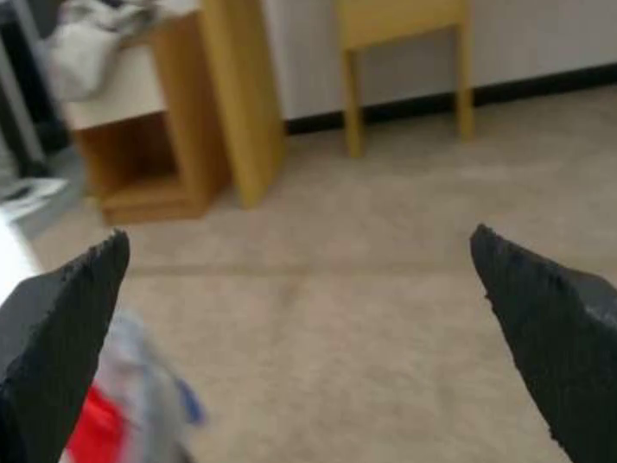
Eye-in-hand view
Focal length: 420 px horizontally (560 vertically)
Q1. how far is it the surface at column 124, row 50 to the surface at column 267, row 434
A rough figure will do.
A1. 0.93 m

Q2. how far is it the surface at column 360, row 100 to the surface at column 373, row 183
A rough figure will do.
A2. 0.42 m

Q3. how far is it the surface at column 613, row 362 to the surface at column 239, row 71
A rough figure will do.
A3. 1.26 m

